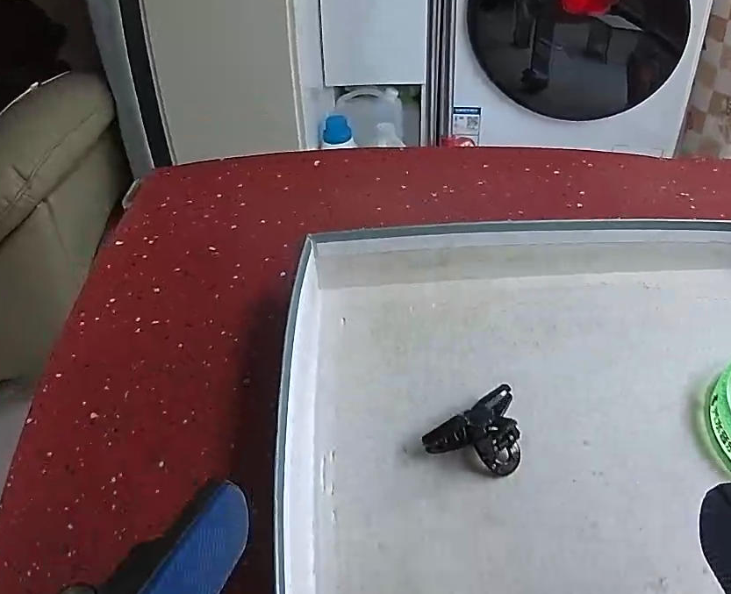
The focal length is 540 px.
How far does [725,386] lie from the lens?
0.198 m

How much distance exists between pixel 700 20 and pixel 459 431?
3.978 feet

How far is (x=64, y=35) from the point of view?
3.186 feet

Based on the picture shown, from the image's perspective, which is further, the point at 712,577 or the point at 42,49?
the point at 42,49

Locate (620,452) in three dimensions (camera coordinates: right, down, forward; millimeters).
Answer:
(104, 64, 199)

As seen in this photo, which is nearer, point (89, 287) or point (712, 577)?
point (712, 577)

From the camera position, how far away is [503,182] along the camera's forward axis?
363mm

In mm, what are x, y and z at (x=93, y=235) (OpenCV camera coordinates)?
(-502, -115, 900)

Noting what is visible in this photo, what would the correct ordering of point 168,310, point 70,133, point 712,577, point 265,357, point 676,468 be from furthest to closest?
point 70,133
point 168,310
point 265,357
point 676,468
point 712,577

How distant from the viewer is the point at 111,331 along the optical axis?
288mm

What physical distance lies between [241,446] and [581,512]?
0.144 m

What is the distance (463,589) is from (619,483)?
77 mm

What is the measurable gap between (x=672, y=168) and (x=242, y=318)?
0.338 m

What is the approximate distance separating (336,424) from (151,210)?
0.238 m

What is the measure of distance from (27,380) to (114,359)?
2.978 feet

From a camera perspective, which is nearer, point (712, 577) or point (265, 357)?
point (712, 577)

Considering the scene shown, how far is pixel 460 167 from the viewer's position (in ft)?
1.240

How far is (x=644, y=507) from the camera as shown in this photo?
0.179 metres

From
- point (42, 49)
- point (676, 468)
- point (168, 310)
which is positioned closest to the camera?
point (676, 468)

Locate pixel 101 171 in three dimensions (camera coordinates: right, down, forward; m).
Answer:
(-0.510, -0.238, 0.927)

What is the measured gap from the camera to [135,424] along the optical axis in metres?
0.241

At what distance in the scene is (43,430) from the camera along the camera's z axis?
241mm

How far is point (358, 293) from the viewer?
284 millimetres
